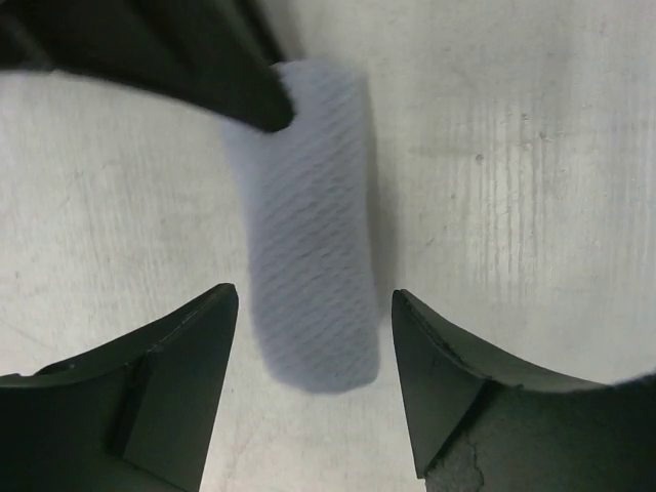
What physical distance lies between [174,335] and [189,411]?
0.02m

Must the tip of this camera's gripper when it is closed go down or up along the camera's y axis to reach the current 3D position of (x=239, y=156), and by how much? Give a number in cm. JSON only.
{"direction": "up", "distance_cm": 5.4}

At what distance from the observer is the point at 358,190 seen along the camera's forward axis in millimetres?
152

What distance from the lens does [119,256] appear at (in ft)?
0.74

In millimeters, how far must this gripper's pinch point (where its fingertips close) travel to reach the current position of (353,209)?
36

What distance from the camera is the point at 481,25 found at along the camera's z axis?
0.17 m

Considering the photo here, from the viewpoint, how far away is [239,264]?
21.6 cm

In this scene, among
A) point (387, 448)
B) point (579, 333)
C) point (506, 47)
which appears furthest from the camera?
point (387, 448)

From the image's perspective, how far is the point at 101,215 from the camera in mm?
222

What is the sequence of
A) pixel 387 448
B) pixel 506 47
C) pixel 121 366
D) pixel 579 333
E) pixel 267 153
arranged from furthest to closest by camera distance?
pixel 387 448, pixel 579 333, pixel 506 47, pixel 267 153, pixel 121 366

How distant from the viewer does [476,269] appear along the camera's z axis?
0.20 m

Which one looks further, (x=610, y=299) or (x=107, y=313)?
(x=107, y=313)

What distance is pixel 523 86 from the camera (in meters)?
0.17

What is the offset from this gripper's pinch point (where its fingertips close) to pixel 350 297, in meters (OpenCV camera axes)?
(0.014, 0.001, 0.005)

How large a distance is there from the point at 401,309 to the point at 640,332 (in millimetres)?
139

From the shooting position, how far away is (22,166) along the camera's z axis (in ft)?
0.73

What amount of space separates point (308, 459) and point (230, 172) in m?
0.17

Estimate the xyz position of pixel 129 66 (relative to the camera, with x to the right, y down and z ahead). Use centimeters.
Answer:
(-6.7, -6.3, 13.5)

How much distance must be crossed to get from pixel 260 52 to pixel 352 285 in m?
0.09

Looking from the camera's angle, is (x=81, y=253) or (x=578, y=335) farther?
(x=81, y=253)

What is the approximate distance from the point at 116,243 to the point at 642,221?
0.26 m

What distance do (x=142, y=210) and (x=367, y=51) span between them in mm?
141

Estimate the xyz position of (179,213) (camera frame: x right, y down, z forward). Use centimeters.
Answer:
(-7.8, -2.0, 21.4)

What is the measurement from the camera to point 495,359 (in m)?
0.08

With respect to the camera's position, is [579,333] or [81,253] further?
[81,253]

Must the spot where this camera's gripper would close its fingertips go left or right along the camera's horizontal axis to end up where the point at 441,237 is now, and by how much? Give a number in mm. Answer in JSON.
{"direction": "right", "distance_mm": 61}

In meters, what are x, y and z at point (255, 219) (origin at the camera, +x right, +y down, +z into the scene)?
(-0.027, -0.012, 0.156)
